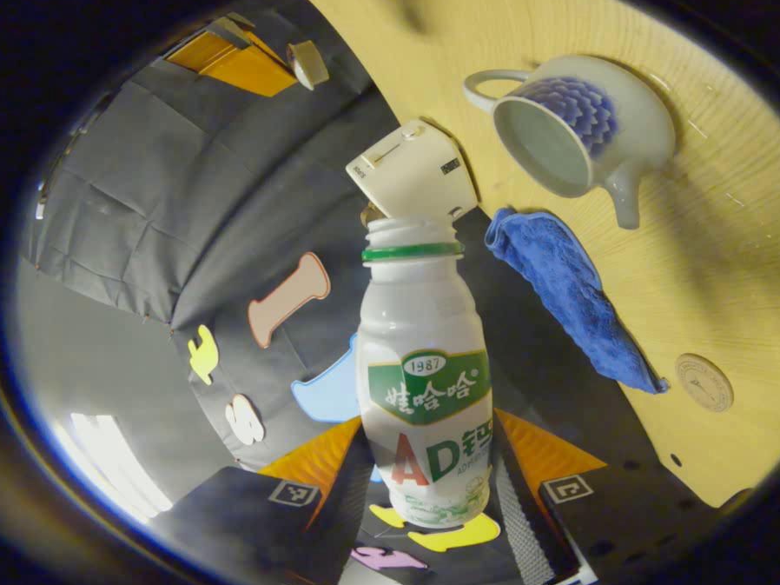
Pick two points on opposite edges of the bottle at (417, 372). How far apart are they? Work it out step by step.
Actual span ≈ 5.3 cm
Opposite edges: (356, 380), (488, 364)
Span in pixels = √((488 - 356)² + (380 - 364)²) = 133 px
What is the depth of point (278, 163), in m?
0.53
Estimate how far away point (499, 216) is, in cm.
41.6
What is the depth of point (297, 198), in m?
0.62
